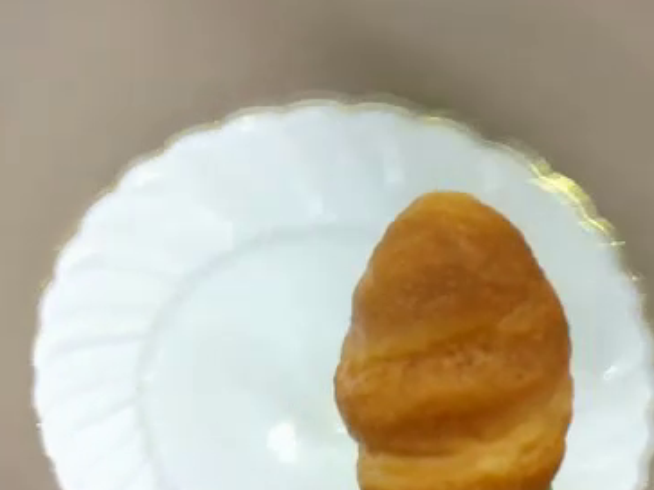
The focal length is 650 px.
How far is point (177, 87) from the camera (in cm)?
18.5
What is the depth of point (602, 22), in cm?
18.2
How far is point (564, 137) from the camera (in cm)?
19.5
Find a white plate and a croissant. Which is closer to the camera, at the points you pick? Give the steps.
White plate: pixel (197, 305), depth ≈ 20.2 cm
Croissant: pixel (453, 379), depth ≈ 9.9 cm
Compare the depths: 9.9 < 20.2
Closer: croissant
